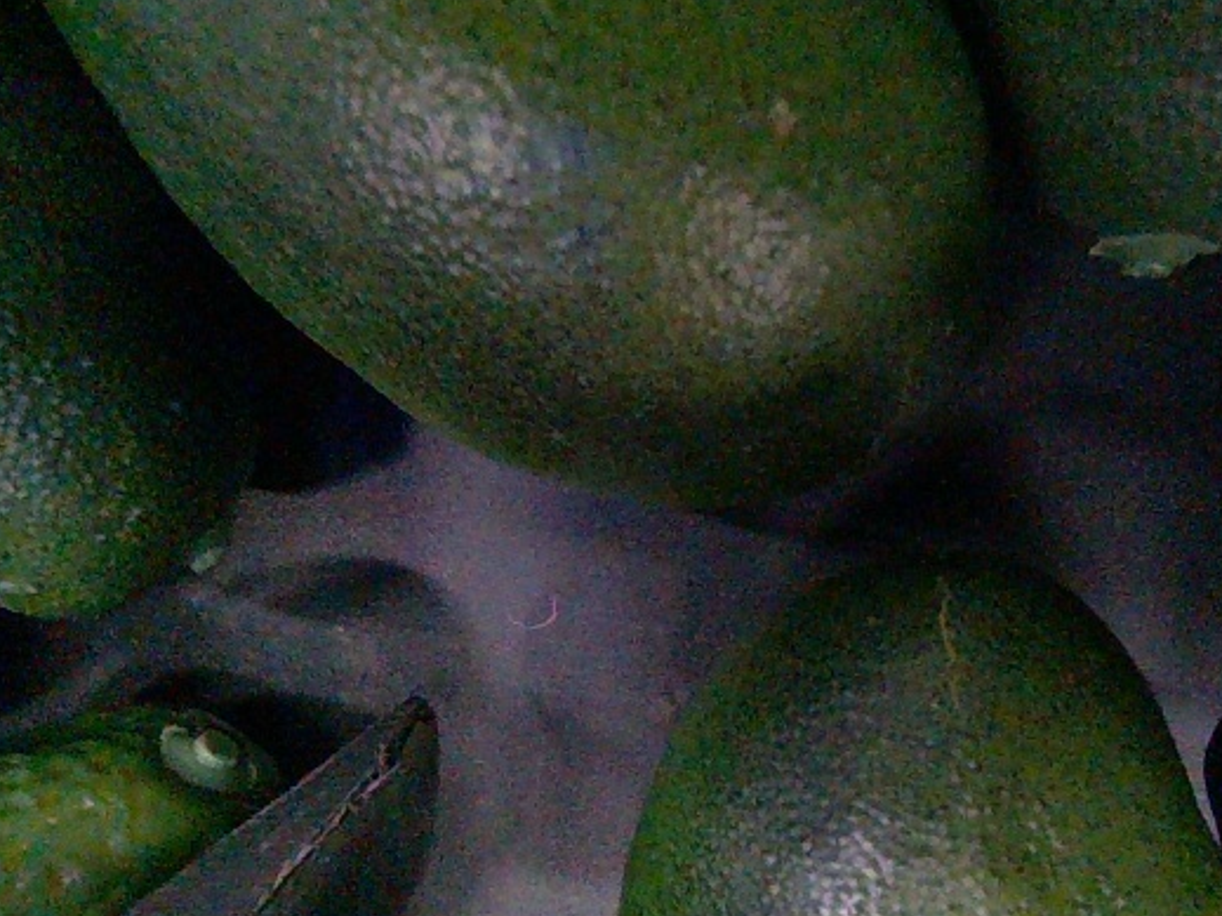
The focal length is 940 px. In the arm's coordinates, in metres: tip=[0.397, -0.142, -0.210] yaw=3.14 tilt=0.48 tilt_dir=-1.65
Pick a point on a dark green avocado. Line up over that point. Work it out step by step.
Dark green avocado: pixel (933, 848)
Where the gripper would land: (818, 739)
Offset right in the picture: about 0.004 m
Offset up in the picture: about 0.001 m
Picture right, in the arm's axes = (cos(yaw), sin(yaw)) = (cos(3.14), sin(3.14)) = (-1.000, 0.002)
Picture up, in the arm's axes = (-sin(yaw), cos(yaw)) = (-0.002, -1.000)
Move = offset right * picture right + offset up * picture up = 0.004 * (-1.000, 0.002) + 0.001 * (-0.002, -1.000) = (-0.004, -0.001) m
Goal = tip + move = (0.397, -0.142) + (-0.004, -0.001) = (0.393, -0.143) m
Length of the move = sqrt((-0.004)^2 + (-0.001)^2) = 0.004 m
Lined up to begin with (within 0.02 m)? 0.004 < 0.02, so yes
